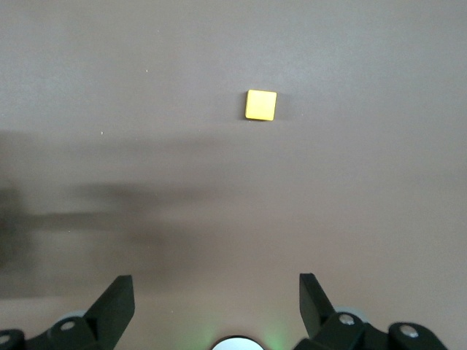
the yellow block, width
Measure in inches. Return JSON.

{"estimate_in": 2.2}

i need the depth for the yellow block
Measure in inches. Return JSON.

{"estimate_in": 20.5}

